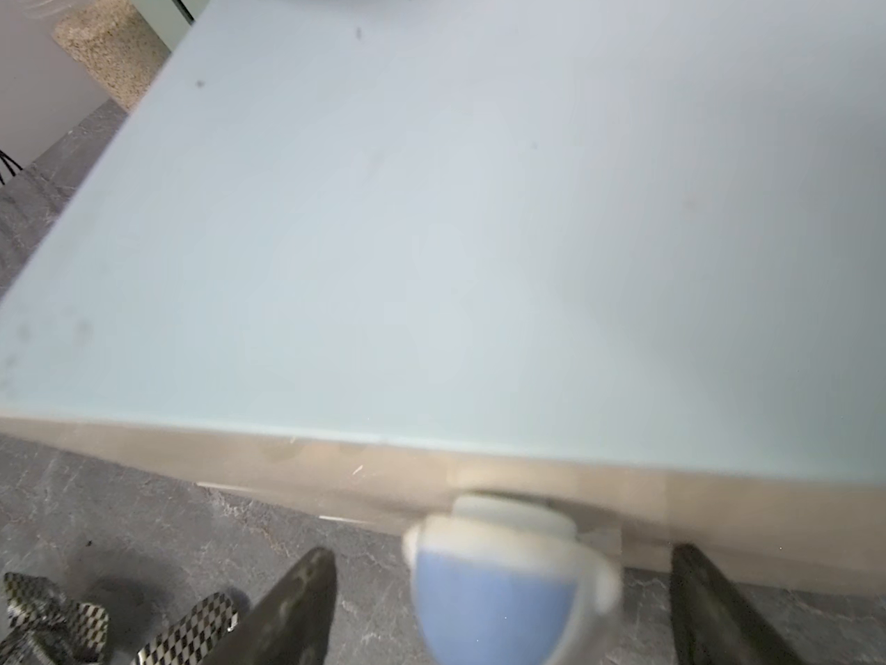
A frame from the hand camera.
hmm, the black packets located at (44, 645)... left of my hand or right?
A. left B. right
A
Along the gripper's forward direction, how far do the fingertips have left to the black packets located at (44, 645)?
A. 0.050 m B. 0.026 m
A
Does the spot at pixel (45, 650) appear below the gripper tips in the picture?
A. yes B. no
A
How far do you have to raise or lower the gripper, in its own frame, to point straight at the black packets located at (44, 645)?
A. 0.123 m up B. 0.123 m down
B
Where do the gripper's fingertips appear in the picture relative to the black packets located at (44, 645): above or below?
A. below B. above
B
